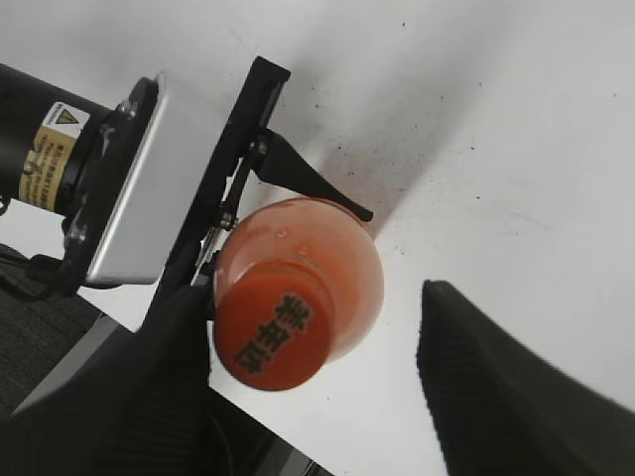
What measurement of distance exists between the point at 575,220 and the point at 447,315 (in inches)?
10.88

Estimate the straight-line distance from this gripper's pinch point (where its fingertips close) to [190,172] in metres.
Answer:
0.07

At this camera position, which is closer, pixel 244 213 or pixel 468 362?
pixel 468 362

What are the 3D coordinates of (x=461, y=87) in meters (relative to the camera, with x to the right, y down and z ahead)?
(0.096, -0.090, 0.332)

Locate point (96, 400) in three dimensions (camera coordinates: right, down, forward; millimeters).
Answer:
(-33, 26, 72)

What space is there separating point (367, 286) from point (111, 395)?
0.300 ft

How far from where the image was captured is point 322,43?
34.0cm

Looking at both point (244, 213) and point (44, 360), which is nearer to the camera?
point (244, 213)

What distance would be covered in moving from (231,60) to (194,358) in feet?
0.93

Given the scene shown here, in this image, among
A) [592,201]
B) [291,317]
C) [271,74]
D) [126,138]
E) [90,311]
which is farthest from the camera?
[90,311]

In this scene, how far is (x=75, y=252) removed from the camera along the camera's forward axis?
156 millimetres

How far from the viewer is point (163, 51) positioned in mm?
352

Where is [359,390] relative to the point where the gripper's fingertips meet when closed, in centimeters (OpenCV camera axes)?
(3.0, 9.8, 23.4)

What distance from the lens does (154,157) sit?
151mm

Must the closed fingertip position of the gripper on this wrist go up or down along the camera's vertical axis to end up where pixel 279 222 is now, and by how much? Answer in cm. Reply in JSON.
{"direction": "up", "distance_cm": 2.5}

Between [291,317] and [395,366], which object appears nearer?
[291,317]

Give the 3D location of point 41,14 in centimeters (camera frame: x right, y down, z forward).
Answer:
(-20.4, -15.1, 36.0)

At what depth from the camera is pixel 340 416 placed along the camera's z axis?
35.8cm

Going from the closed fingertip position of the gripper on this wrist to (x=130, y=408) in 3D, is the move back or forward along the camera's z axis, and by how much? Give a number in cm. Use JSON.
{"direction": "back", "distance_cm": 5.0}

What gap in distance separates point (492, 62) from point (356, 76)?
91 mm

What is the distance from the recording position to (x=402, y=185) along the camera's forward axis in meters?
0.34

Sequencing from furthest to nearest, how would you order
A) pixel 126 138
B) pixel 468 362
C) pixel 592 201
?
pixel 592 201
pixel 126 138
pixel 468 362

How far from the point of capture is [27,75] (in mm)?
216

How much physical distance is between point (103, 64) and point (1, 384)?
123.1cm

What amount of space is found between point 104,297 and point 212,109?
0.855ft

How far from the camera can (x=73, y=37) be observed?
0.36 metres

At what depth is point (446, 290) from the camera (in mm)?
111
